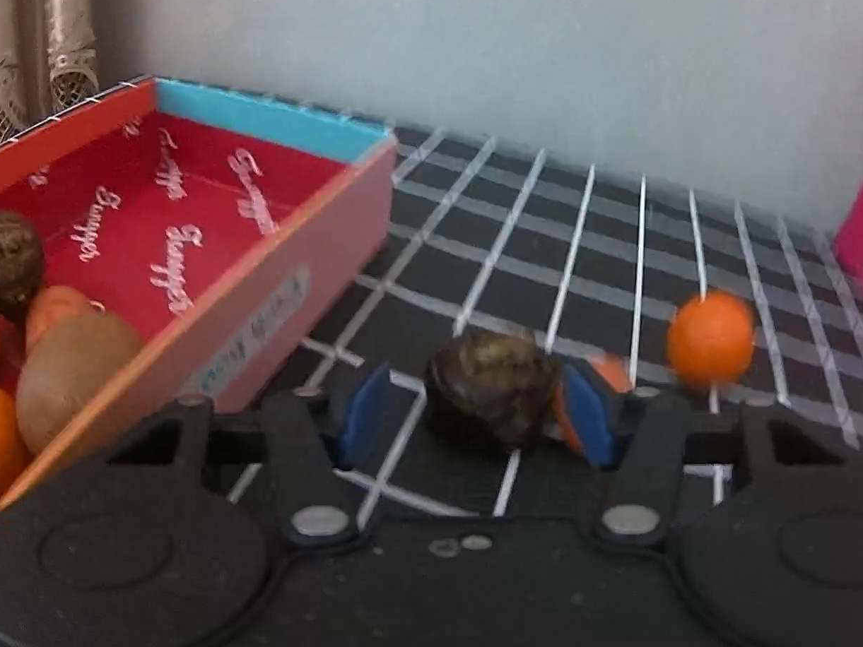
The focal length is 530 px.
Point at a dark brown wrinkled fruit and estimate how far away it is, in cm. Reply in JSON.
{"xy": [488, 385], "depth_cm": 17.0}
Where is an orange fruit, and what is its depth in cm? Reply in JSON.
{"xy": [712, 331], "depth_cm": 20.1}
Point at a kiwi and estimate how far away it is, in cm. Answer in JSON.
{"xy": [87, 347], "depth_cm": 12.1}
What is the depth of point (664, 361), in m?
0.230
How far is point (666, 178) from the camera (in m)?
0.423
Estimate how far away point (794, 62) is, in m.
0.346
